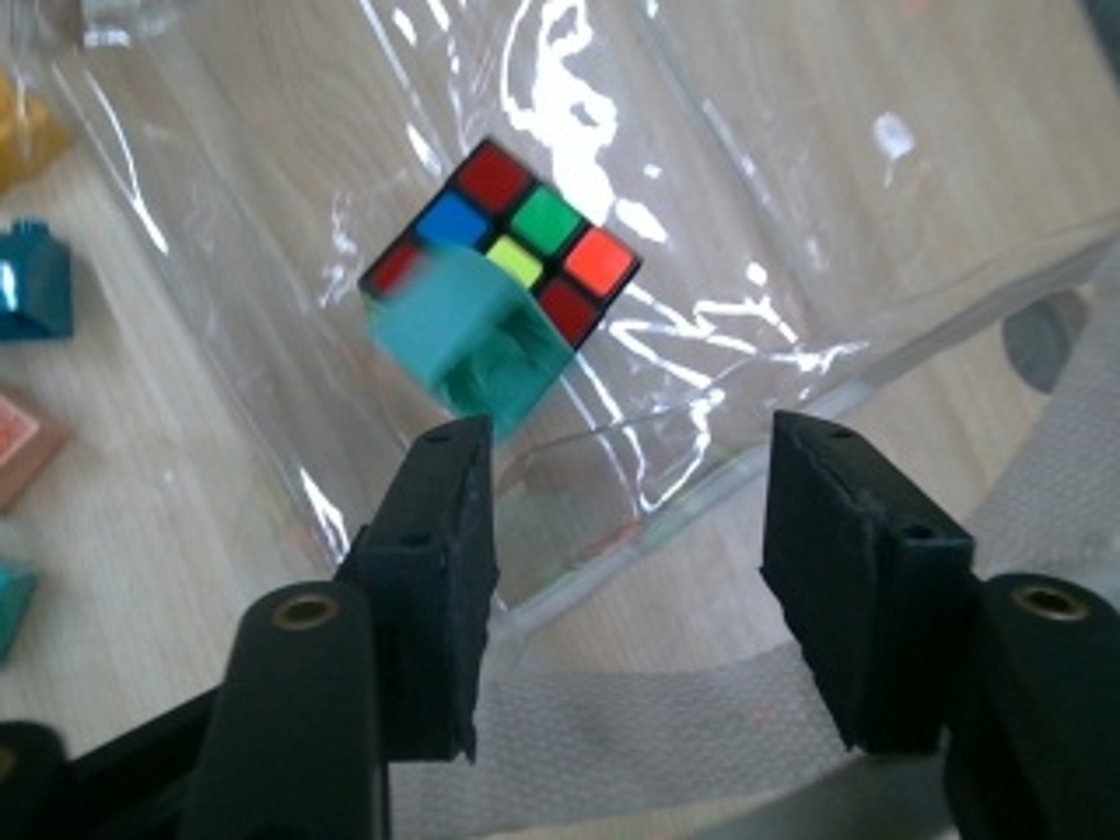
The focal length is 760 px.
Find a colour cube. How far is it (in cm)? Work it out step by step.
Location: (495, 215)
Edges: (415, 225), (571, 355)
Size in pixels = sqrt((571 - 415)^2 + (355 - 225)^2) = 203 px
Real size: about 5.3 cm
Depth = focal length * real size / size in pixels = 760 * 5.3 / 203 = 19.8 cm
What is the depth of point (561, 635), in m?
0.249
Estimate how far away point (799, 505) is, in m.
0.090
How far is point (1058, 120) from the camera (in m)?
0.323
